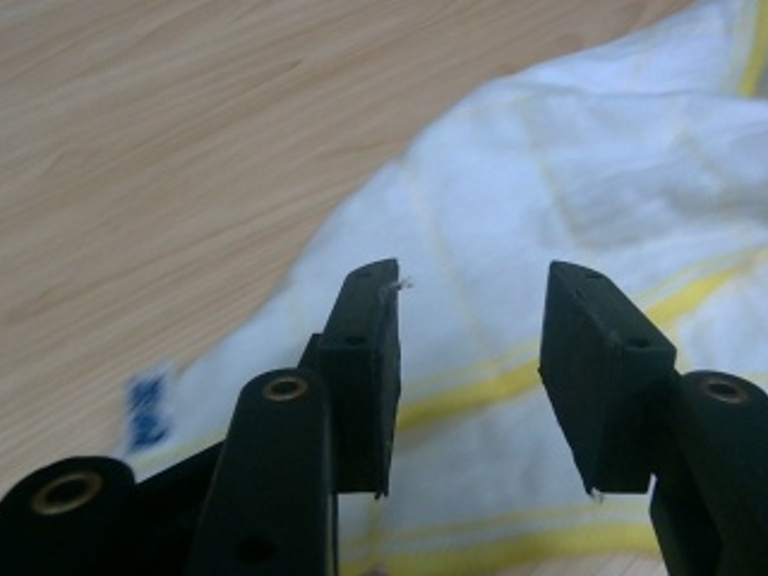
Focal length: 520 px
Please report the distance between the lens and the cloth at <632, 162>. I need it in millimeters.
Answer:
171 millimeters
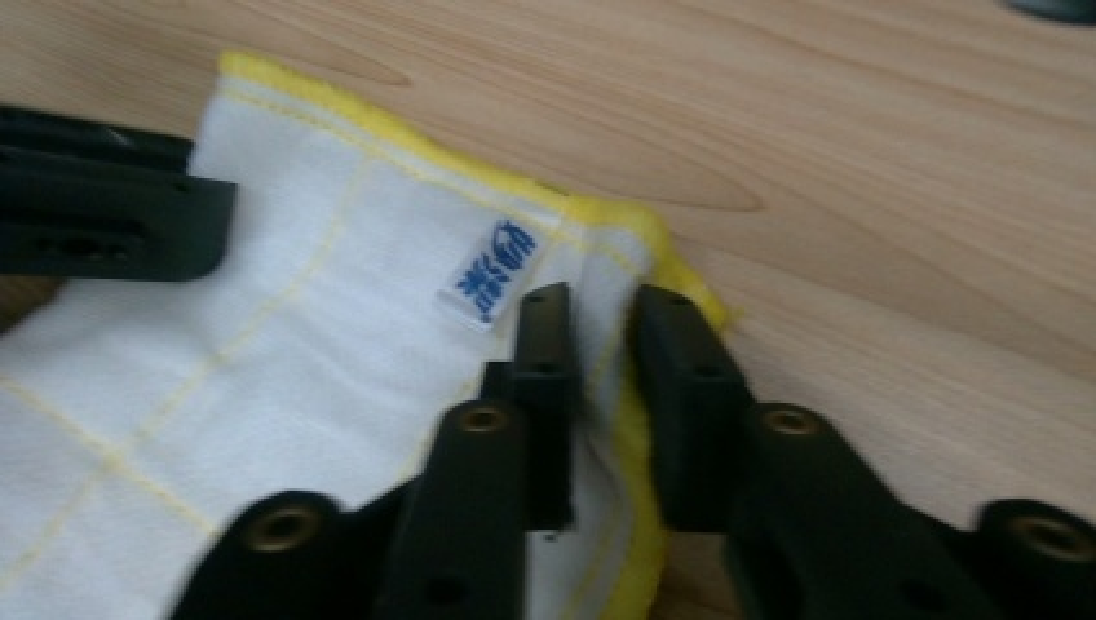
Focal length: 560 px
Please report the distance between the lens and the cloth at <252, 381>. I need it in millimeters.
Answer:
103 millimeters
